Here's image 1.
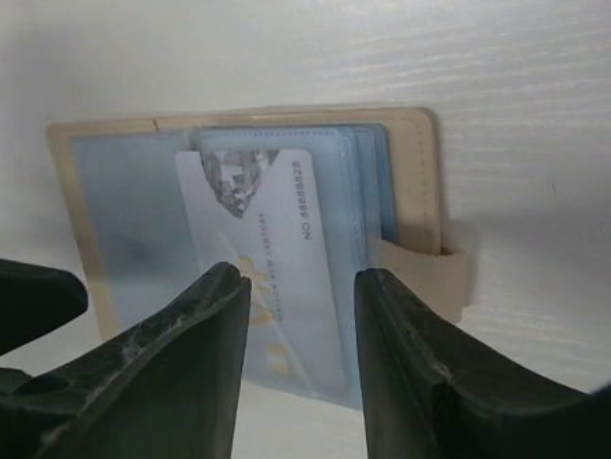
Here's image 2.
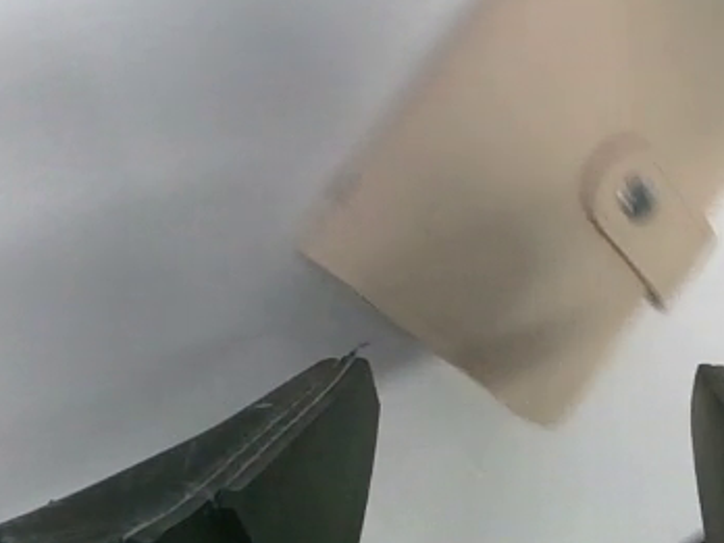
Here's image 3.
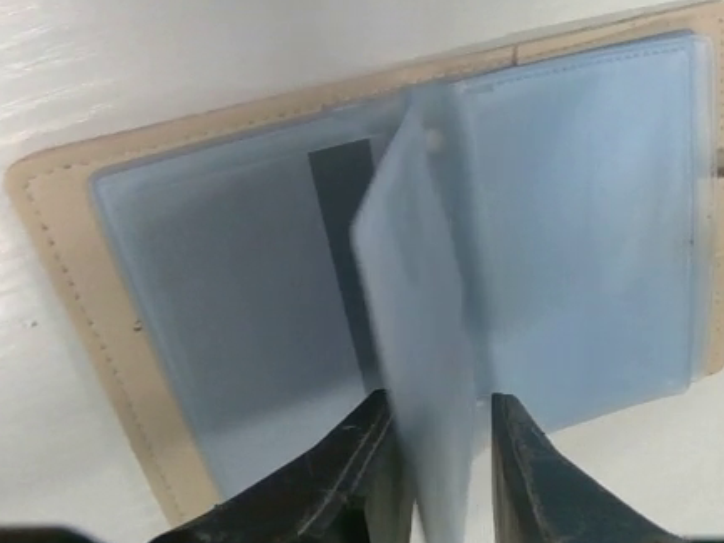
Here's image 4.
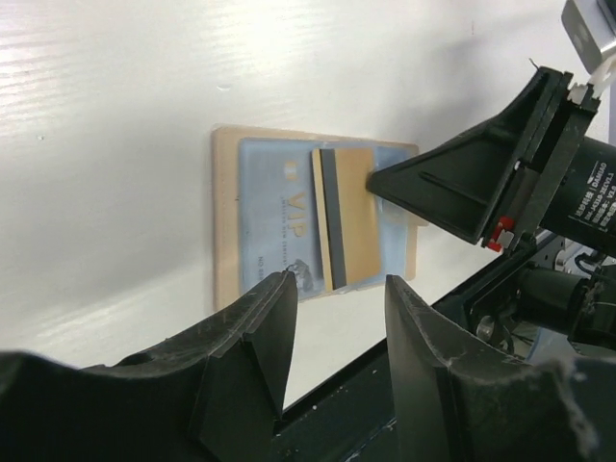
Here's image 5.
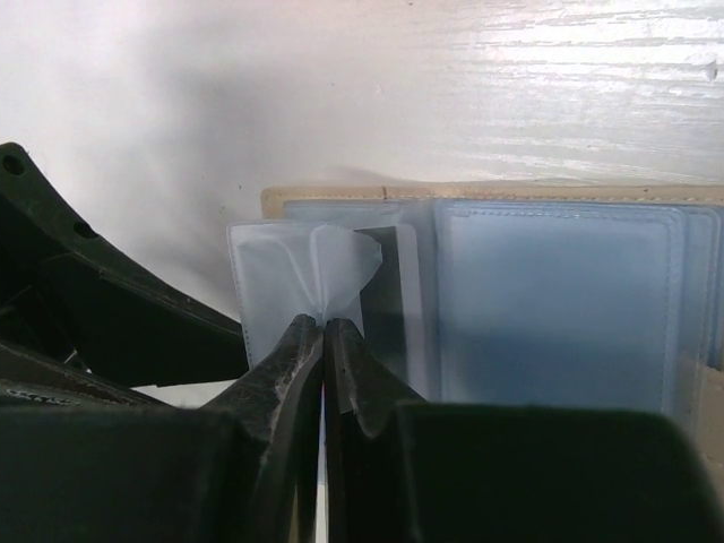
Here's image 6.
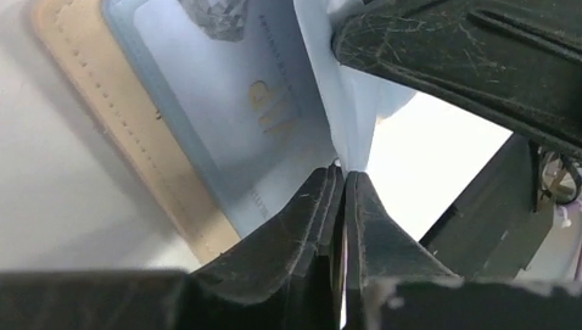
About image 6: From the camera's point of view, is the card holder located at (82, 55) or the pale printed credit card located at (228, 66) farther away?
pale printed credit card
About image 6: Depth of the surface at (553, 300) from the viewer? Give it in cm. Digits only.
3.1
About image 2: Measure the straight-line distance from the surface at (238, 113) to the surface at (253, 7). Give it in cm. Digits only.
2.0
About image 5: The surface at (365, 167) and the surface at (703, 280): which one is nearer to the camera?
surface at (703, 280)
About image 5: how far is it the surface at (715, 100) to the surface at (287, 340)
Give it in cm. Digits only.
10.6
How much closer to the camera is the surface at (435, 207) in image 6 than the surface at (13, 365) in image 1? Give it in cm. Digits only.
6.2
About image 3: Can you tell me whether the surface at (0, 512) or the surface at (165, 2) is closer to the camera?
surface at (165, 2)
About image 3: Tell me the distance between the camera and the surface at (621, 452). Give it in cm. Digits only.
21.5
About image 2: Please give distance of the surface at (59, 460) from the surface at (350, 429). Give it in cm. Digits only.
7.1
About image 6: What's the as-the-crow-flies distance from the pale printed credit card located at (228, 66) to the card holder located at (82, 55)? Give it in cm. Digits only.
3.7
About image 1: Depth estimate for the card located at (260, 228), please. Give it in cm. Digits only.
20.5
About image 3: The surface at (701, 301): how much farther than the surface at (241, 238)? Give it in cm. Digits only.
3.2
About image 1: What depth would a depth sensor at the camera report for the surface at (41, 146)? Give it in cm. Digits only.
25.4
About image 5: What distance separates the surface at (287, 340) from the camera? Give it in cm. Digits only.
11.6
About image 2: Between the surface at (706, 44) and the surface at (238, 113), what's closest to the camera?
surface at (238, 113)
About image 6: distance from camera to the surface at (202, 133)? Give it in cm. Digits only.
14.9
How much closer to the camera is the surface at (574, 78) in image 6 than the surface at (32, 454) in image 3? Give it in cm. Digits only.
4.5
